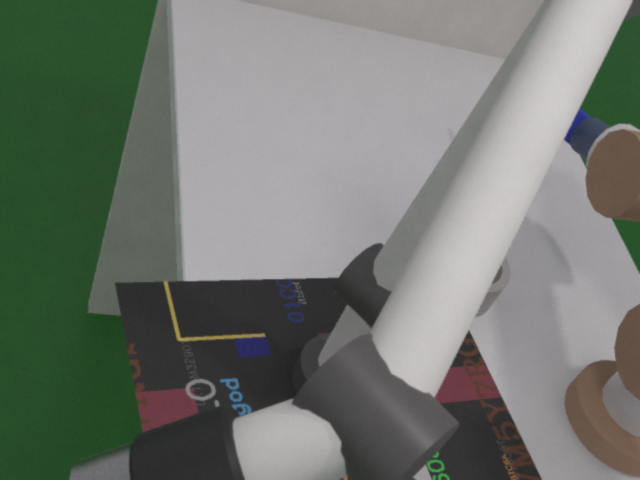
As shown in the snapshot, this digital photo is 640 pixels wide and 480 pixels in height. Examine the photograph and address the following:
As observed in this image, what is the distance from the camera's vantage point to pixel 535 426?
2.988 feet

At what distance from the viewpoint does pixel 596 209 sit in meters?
0.974

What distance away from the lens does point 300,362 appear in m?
0.826

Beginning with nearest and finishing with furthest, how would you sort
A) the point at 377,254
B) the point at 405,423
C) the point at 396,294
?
the point at 405,423, the point at 396,294, the point at 377,254

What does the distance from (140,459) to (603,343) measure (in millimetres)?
743

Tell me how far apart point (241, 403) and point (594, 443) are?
376 mm

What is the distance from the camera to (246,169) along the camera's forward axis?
103.8 centimetres

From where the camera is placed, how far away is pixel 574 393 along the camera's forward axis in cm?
92.8

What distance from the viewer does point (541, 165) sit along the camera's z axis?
0.493m

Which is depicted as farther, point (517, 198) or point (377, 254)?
point (377, 254)

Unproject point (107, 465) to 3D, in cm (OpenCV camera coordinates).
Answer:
(-10.9, 11.5, 44.0)

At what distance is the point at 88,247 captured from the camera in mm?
1906

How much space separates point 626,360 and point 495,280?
185 millimetres

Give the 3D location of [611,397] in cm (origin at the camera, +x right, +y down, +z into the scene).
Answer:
(30.8, 16.6, 90.8)

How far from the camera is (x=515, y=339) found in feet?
3.253

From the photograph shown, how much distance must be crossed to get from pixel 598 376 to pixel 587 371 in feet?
0.044

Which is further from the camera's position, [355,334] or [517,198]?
[355,334]

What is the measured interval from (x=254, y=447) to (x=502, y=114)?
23.6cm

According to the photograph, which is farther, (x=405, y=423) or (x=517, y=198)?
(x=517, y=198)

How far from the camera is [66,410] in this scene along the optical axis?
5.319 feet

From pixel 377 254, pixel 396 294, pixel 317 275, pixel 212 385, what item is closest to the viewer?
pixel 396 294

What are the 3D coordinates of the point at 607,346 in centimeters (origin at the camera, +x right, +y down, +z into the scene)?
(34.6, 12.8, 103.6)

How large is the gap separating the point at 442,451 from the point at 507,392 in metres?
0.124
